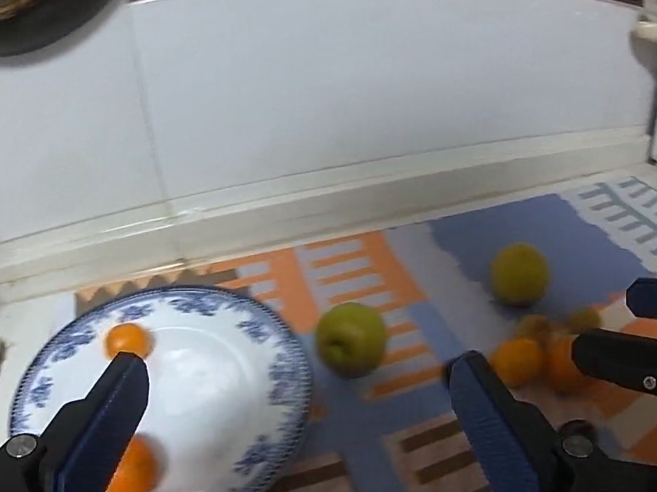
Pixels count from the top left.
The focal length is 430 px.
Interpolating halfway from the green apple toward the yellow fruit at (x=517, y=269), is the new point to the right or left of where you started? right
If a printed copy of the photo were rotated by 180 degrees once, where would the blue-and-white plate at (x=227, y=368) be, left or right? right
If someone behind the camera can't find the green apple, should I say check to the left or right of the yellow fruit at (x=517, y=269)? left
